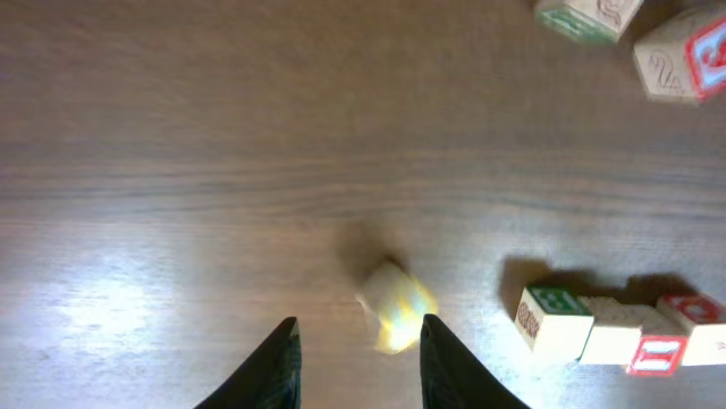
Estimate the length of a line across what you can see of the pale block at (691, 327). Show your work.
True span: about 4.2 cm
Endpoints: (691, 296), (693, 365)
Span in the image = sqrt((693 - 691)^2 + (365 - 296)^2) = 69 px
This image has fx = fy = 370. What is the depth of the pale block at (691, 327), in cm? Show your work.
Distance from the camera = focal length * true span / span in the image = 370 * 4.2 / 69 = 22.5 cm
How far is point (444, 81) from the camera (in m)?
0.190
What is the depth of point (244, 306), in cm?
23.6
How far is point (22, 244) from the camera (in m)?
0.218
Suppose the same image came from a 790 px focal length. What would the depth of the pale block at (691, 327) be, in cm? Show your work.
Distance from the camera = focal length * true span / span in the image = 790 * 4.2 / 69 = 48.1 cm
